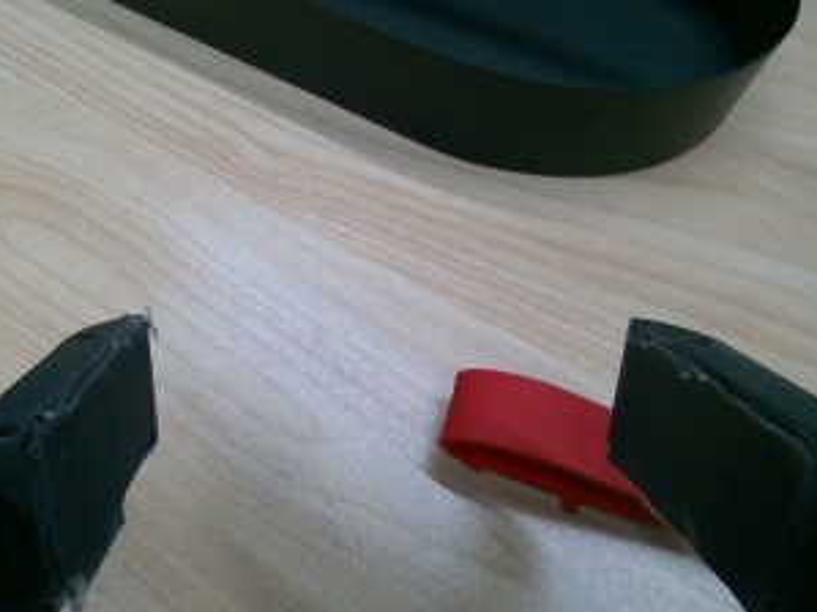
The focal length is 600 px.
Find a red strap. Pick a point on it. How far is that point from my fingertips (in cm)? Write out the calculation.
Where the fingertips would meet: pixel (379, 362), depth: about 11.2 cm
Red strap: pixel (523, 430), depth: about 11.4 cm
Ahead = object depth - fingertip depth = 11.4 - 11.2 = 0.2 cm
Right of the fingertips: about 2.8 cm
Down from the fingertips: about 1.3 cm
Straight-line distance = sqrt(ahead^2 + right^2 + down^2) = sqrt(0.2^2 + 2.8^2 + 1.3^2) = 3.1 cm
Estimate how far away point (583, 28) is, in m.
0.212
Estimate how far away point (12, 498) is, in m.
0.063
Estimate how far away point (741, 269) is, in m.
0.156
